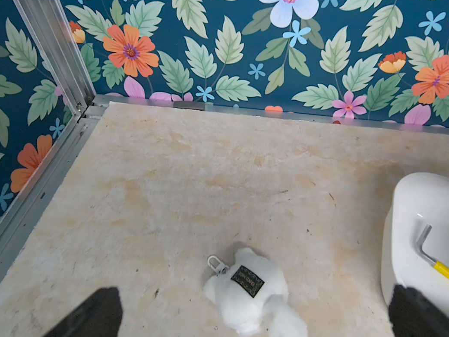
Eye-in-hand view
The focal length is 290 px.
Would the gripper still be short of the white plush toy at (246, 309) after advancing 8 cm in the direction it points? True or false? true
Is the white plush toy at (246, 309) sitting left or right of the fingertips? left
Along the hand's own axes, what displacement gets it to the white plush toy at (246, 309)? left: 1.5 cm; down: 16.4 cm; forward: 10.8 cm
